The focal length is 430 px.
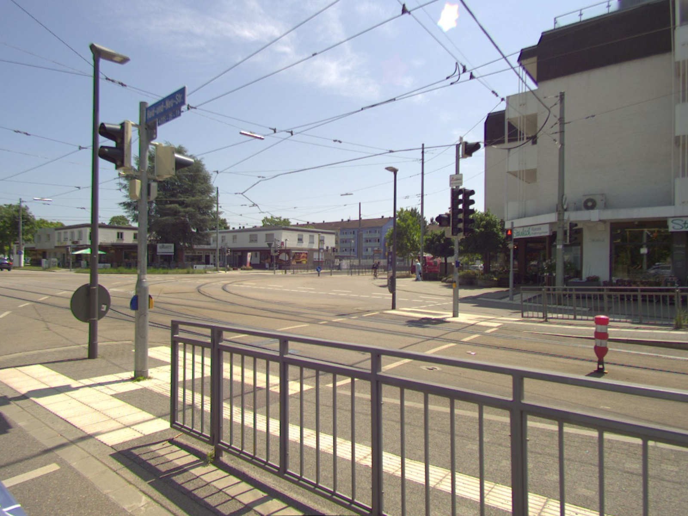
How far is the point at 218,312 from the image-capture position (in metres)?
11.9

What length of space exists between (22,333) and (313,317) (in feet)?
21.3

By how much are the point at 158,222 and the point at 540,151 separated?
173 feet

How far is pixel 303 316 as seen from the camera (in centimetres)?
1143

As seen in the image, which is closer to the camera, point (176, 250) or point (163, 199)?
point (163, 199)

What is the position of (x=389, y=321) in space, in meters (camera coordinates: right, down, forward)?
(1.13, 1.55, 10.86)

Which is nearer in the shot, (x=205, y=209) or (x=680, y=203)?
(x=680, y=203)

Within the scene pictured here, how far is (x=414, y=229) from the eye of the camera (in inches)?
1828

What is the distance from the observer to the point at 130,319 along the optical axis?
10157mm

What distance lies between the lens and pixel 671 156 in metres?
18.4

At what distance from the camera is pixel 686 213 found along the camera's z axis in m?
16.8

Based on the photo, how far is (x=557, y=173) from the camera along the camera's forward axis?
20.8 metres

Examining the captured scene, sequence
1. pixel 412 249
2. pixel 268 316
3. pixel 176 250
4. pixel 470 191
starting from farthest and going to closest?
pixel 176 250 → pixel 412 249 → pixel 470 191 → pixel 268 316

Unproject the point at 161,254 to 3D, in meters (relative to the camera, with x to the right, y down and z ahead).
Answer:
(-27.74, -0.48, 63.37)

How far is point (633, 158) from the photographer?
19.1 metres

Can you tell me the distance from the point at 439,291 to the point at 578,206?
742cm

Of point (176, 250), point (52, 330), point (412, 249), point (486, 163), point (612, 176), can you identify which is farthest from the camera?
point (176, 250)

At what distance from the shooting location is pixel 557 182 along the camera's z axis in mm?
20818

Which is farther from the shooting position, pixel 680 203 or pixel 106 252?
pixel 106 252

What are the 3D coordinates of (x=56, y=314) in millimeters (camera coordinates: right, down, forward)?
(-7428, 1409, 10609)

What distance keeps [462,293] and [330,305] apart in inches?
383

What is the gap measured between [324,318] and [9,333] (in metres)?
6.82

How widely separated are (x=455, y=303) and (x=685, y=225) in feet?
29.1
